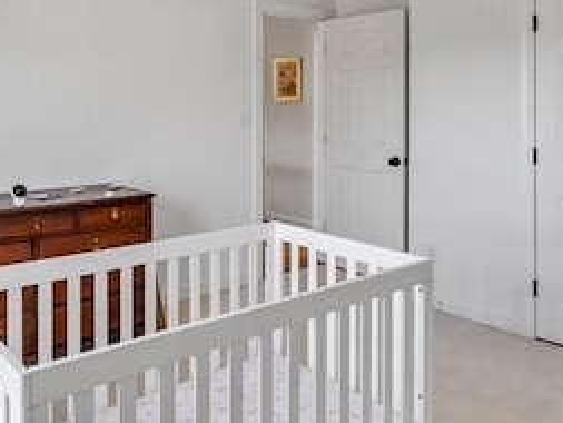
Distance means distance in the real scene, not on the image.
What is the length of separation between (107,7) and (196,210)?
1.41 metres

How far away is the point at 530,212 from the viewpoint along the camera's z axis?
138 inches

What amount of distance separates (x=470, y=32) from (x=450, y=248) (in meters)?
1.30

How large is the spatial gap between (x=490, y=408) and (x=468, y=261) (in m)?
1.17

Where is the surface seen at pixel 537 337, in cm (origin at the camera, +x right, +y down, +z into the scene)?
(134, 64, 359)

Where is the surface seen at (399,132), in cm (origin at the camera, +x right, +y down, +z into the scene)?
(76, -55, 408)

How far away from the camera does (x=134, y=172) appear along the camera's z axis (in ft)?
11.7

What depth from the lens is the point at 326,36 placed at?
442 centimetres

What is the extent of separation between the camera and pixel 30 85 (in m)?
3.03

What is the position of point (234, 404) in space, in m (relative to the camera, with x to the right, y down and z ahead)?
(-0.12, 0.45, 1.52)

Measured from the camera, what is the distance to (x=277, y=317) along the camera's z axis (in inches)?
62.8

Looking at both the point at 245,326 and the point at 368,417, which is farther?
the point at 368,417

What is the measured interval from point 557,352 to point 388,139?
1.55 m

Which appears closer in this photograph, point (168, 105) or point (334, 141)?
point (168, 105)

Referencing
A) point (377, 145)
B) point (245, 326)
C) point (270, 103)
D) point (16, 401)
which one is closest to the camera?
point (16, 401)

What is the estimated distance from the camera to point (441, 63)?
3720 millimetres

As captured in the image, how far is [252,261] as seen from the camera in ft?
8.27

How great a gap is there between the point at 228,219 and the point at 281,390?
2.16m

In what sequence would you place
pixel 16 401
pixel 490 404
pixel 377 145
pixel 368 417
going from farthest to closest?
pixel 377 145, pixel 490 404, pixel 368 417, pixel 16 401

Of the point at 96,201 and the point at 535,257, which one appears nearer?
the point at 96,201

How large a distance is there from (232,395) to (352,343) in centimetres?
57

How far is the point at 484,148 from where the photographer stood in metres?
3.64

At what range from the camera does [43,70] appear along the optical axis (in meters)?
3.07
